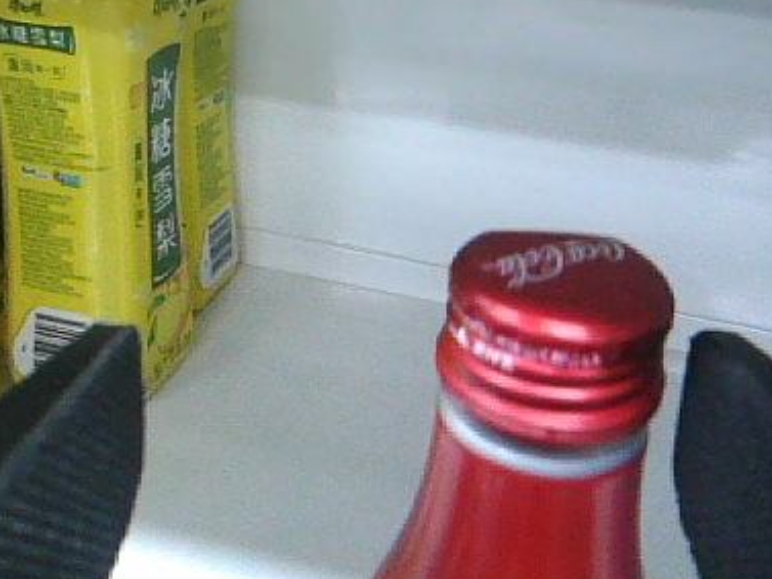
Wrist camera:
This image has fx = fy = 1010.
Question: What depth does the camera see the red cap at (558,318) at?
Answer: 11.4 centimeters

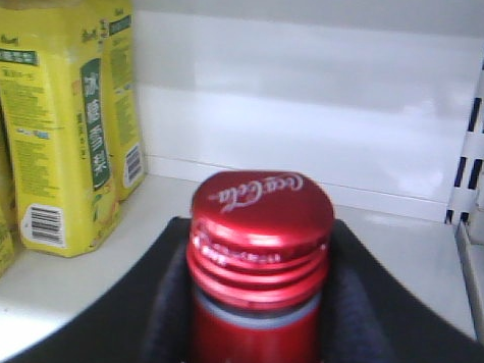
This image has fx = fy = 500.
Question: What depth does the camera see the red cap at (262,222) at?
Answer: 8.7 centimeters

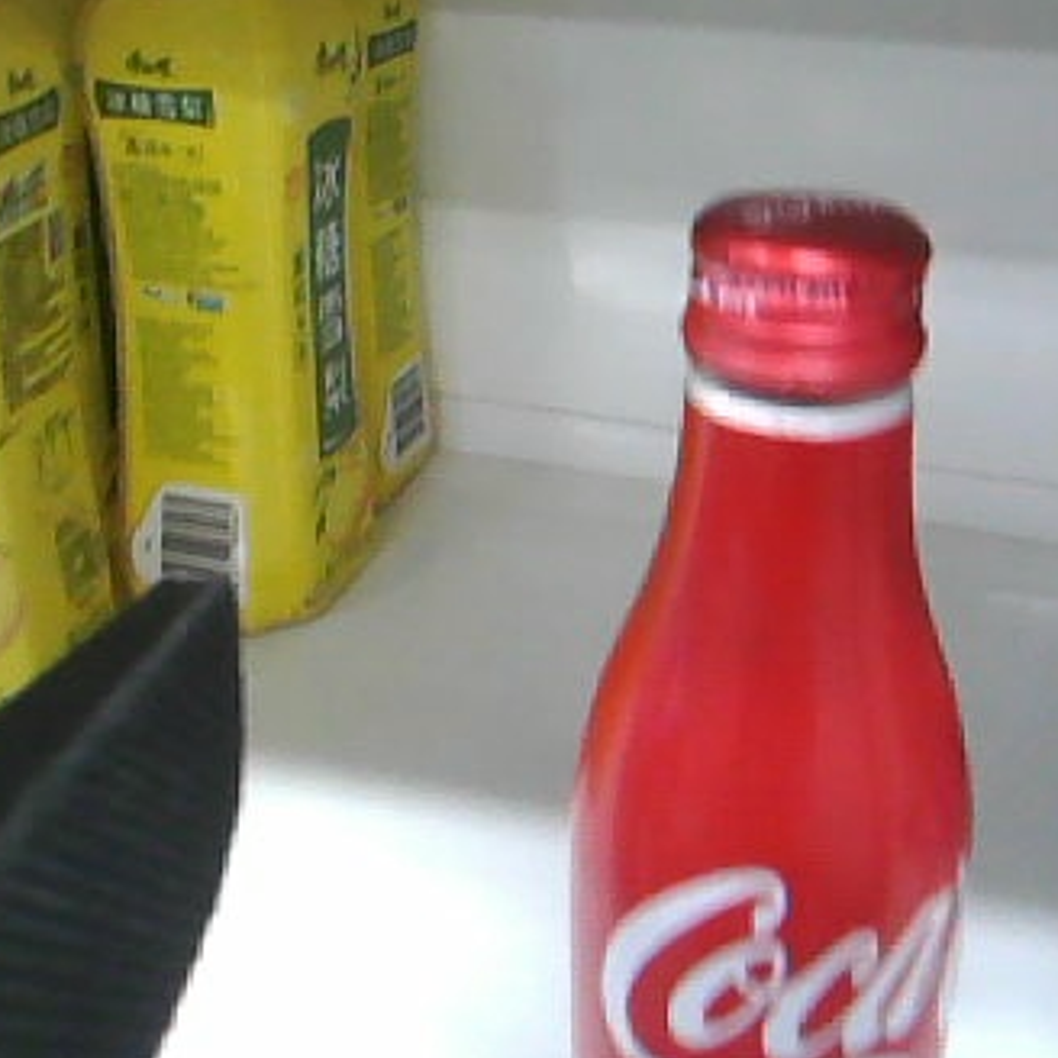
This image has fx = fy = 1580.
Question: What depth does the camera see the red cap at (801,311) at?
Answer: 17.2 centimeters

